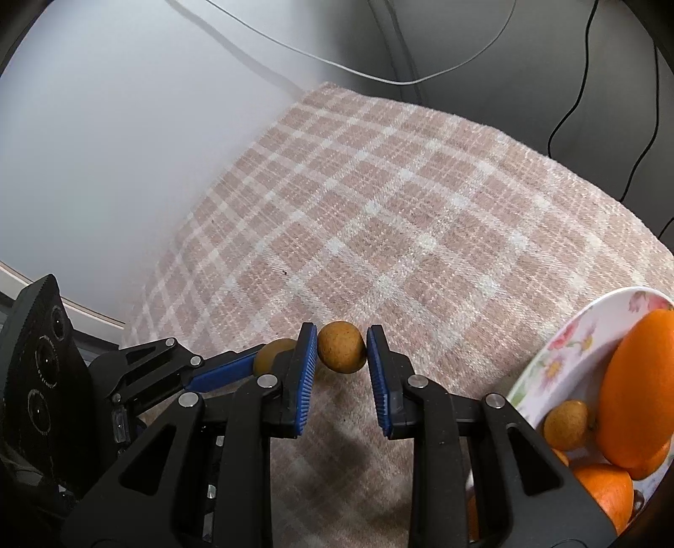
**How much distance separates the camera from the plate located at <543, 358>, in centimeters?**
Around 8.0 centimeters.

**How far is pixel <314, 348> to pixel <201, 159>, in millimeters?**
Around 277 millimeters.

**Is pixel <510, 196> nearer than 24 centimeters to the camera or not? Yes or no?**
Yes.

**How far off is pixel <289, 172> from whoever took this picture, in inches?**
Around 9.4 inches.

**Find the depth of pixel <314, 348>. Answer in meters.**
Around 0.112 meters.

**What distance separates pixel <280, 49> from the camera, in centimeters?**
Around 23.5 centimeters.

